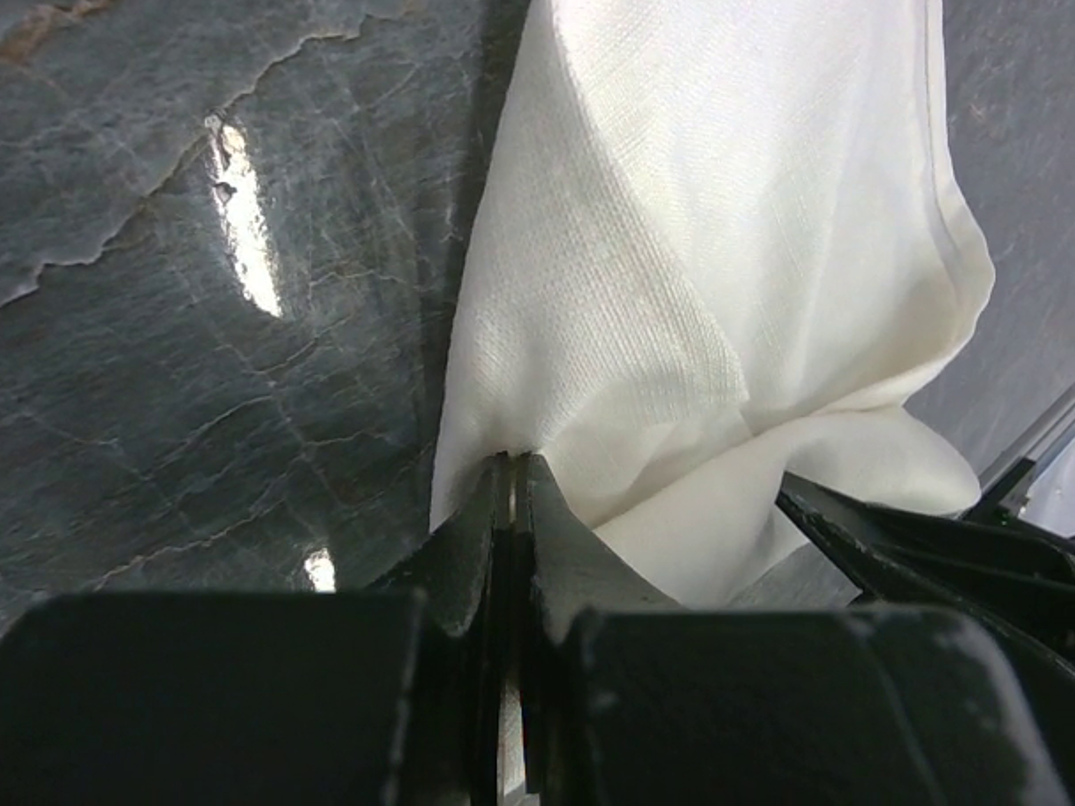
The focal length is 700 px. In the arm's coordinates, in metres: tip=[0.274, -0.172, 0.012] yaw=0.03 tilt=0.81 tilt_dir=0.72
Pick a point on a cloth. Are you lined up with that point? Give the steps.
Cloth: at (727, 258)
Spot straight below the gripper: (494, 458)
Gap right in the picture ≈ 0.075 m
Gap up in the picture ≈ 0.035 m
Picture right, in the arm's axes = (cos(yaw), sin(yaw)) = (cos(0.03), sin(0.03)) = (1.000, 0.030)
Picture up, in the arm's axes = (-sin(yaw), cos(yaw)) = (-0.030, 1.000)
Move = gap right · picture right + gap up · picture up = 0.075 · (1.000, 0.030) + 0.035 · (-0.030, 1.000) = (0.074, 0.037) m
New position = tip + move = (0.274, -0.172) + (0.074, 0.037) = (0.348, -0.135) m
Distance to move = √(0.074² + 0.037²) = 0.083 m
Lined up (within 0.02 m)? 0.083 ≥ 0.02, so no
